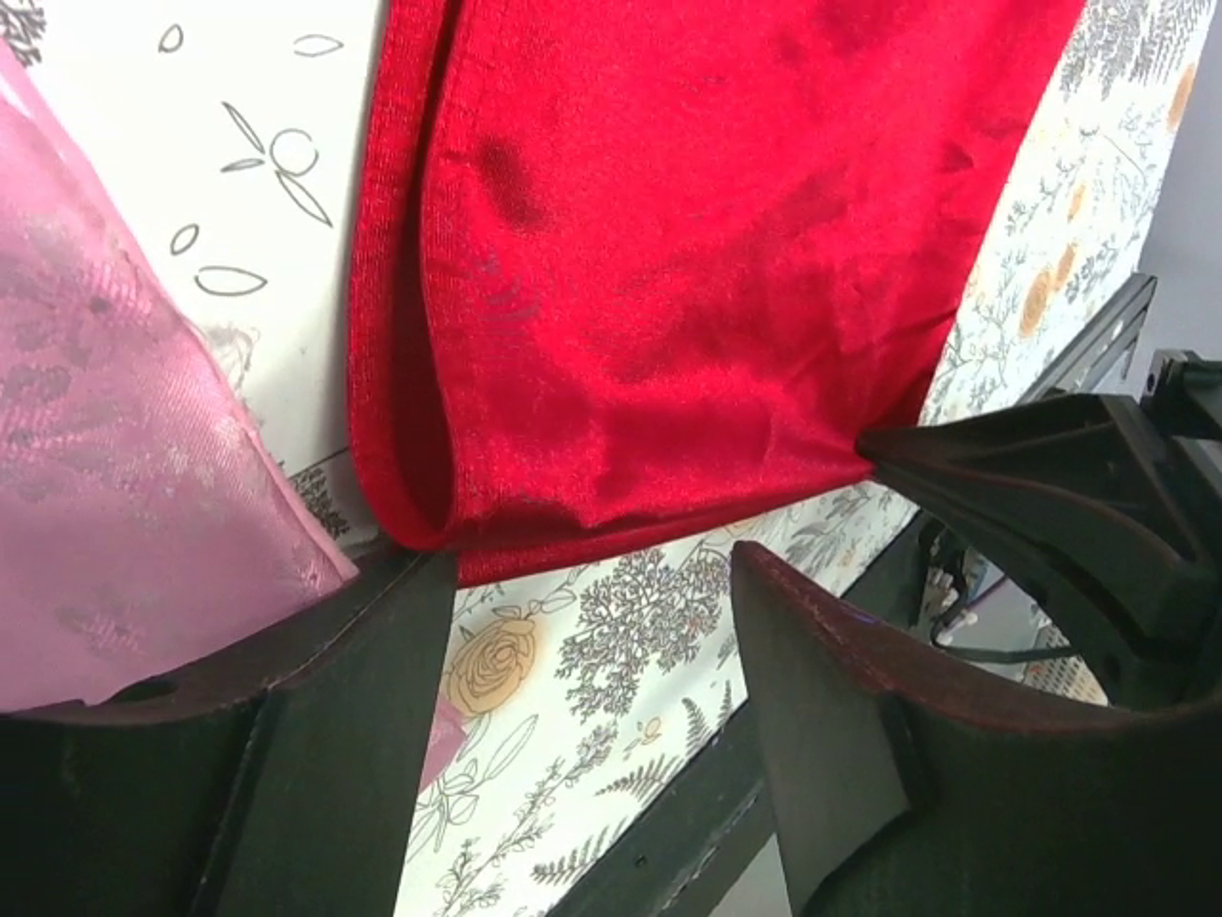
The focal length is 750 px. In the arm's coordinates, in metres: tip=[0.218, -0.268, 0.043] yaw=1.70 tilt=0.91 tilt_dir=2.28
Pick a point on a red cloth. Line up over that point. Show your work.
Red cloth: at (669, 243)
Going straight down, the gripper lands at: (540, 531)
Error right in the image ≈ 0.044 m
Error up in the image ≈ 0.054 m
Image right, in the arm's axes = (cos(yaw), sin(yaw)) = (cos(1.70), sin(1.70)) = (-0.129, 0.992)
Image up, in the arm's axes = (-sin(yaw), cos(yaw)) = (-0.992, -0.129)
Move = error right × image right + error up × image up = 0.044 × (-0.129, 0.992) + 0.054 × (-0.992, -0.129) = (-0.059, 0.037) m
Target = tip + move = (0.218, -0.268) + (-0.059, 0.037) = (0.159, -0.231) m
Distance to move = √((-0.059)² + 0.037²) = 0.070 m
Lined up already (within 0.02 m)? 0.070 ≥ 0.02, so no
